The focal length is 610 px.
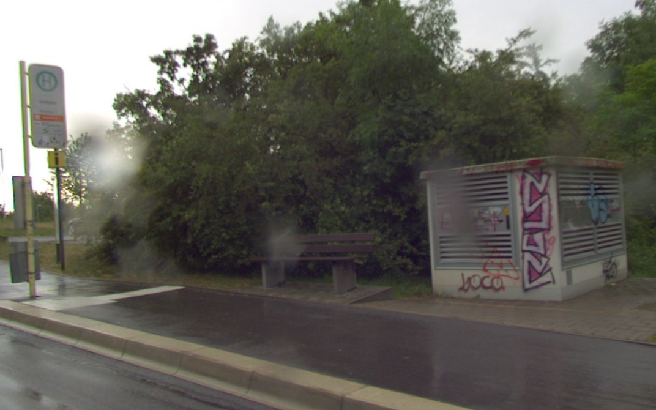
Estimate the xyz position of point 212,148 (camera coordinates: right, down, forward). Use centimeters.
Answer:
(-201, -96, 1070)

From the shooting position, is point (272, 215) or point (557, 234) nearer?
point (557, 234)

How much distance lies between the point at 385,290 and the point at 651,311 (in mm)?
3264

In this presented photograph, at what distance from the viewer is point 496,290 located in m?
8.52

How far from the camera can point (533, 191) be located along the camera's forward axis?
8.13m

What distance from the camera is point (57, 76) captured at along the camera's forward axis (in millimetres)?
10120

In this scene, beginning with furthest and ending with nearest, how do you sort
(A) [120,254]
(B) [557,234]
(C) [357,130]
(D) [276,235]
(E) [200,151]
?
(A) [120,254] > (C) [357,130] > (E) [200,151] > (D) [276,235] > (B) [557,234]

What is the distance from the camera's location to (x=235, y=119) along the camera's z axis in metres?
10.4

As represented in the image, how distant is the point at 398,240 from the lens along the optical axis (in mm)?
9865

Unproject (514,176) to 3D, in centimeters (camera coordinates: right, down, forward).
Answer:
(255, -37, 830)

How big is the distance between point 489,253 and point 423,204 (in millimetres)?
2278

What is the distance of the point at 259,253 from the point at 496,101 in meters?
4.77

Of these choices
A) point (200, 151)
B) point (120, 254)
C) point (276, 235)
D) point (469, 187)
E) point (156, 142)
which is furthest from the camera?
point (120, 254)

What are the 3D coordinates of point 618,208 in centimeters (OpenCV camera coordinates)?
(465, 6, 970)

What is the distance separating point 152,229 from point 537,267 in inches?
271

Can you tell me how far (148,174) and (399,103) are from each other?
190 inches

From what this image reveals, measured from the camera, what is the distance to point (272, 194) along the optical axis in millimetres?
10731

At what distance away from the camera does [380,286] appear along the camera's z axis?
8.49m

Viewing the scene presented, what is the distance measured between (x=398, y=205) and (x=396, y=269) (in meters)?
1.16

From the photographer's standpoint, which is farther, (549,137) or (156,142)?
(156,142)

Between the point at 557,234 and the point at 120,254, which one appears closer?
the point at 557,234

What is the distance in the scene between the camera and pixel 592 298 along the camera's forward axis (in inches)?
295

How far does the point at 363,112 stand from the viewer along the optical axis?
42.7 feet
